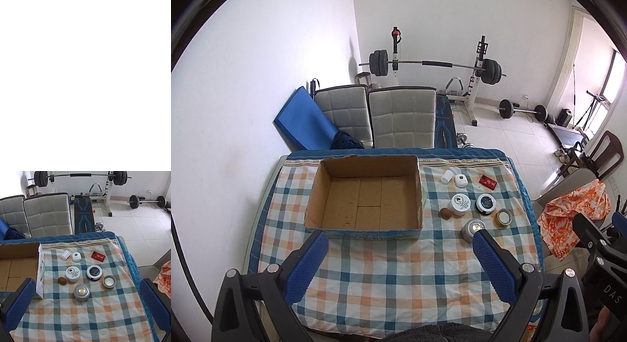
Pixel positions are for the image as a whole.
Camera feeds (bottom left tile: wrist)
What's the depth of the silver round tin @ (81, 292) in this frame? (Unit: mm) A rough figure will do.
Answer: The camera is 483 millimetres from the silver round tin @ (81, 292).
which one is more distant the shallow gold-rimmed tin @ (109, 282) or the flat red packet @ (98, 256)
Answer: My answer is the flat red packet.
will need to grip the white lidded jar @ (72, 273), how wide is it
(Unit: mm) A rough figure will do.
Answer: Something like 69 millimetres.
